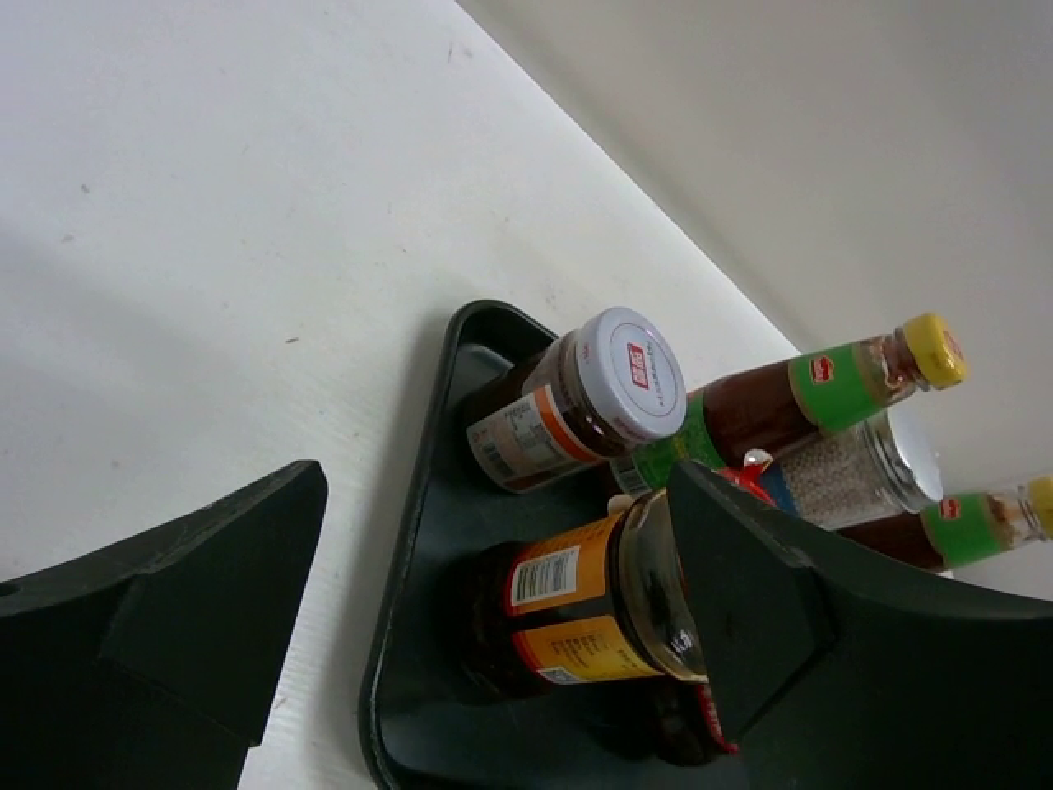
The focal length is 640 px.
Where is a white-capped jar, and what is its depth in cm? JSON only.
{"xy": [601, 394], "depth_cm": 26.0}
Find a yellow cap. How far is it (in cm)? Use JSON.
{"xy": [933, 346], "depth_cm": 26.6}
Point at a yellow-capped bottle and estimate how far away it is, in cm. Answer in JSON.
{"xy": [780, 407], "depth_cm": 30.4}
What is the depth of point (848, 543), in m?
0.093
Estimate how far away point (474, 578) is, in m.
0.274
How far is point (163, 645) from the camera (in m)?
0.084
